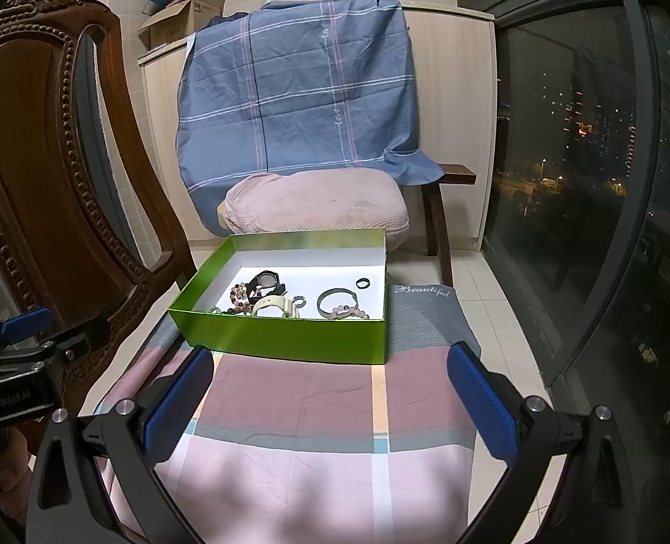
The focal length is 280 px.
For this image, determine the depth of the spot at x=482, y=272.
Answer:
Roughly 112.4 cm.
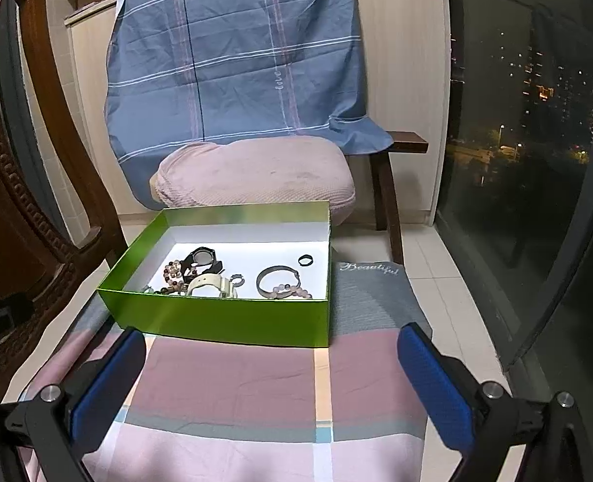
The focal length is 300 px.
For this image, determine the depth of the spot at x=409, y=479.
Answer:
Roughly 18.3 cm.
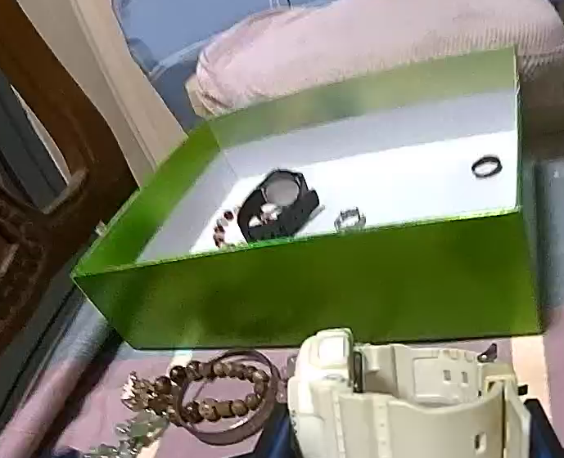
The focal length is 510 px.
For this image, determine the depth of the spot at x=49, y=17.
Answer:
Roughly 118.3 cm.
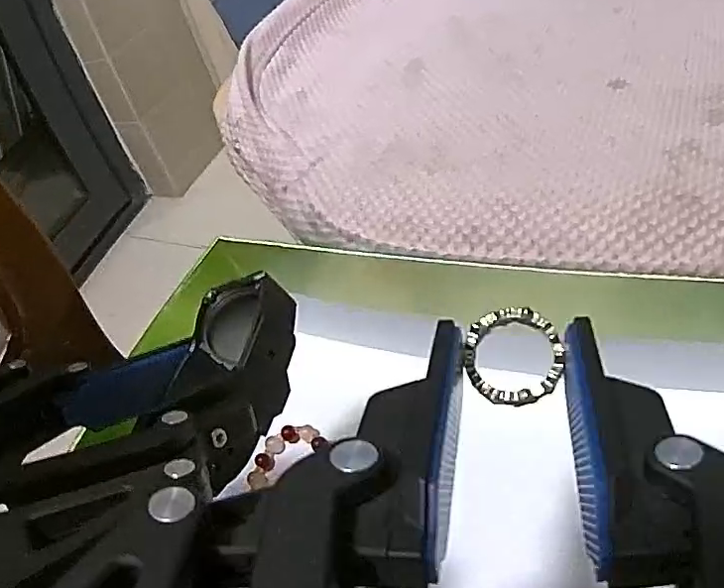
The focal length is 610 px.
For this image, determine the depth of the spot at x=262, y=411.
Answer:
Roughly 18.4 cm.
